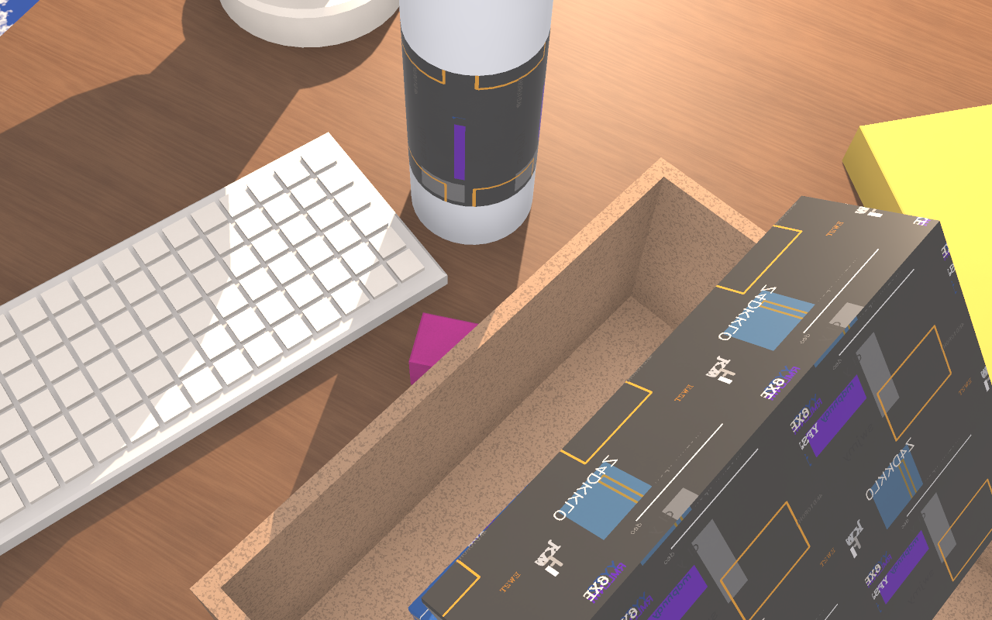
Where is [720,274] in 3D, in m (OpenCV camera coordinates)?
(0.116, -0.018, 0.555)

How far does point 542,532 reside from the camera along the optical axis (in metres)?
0.354

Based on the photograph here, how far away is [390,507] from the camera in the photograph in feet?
1.753

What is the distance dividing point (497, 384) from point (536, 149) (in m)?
0.152

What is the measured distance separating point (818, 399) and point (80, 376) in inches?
15.82

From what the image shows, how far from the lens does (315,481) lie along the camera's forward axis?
0.449m

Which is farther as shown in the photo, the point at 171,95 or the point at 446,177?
the point at 171,95

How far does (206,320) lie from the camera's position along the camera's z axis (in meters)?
0.603

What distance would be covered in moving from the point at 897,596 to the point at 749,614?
87mm

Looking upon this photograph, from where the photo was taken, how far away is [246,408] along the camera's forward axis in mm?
596

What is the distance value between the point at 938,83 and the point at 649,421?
0.480m

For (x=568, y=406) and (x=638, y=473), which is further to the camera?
(x=568, y=406)

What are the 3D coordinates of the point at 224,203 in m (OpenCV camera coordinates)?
(-0.162, -0.064, 0.643)

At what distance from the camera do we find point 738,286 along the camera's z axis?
399 millimetres

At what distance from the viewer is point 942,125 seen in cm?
66.6

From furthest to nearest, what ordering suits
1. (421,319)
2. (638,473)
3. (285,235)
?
(285,235), (421,319), (638,473)

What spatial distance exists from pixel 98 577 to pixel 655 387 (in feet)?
1.070

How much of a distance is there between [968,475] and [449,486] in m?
0.260

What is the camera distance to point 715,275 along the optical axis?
0.558 m

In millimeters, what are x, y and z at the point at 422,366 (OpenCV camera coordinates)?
(-40, 30, 581)

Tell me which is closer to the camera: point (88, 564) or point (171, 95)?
point (88, 564)

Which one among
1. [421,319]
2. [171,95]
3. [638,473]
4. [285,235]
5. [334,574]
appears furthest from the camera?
[171,95]

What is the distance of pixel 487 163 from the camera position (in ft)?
1.921
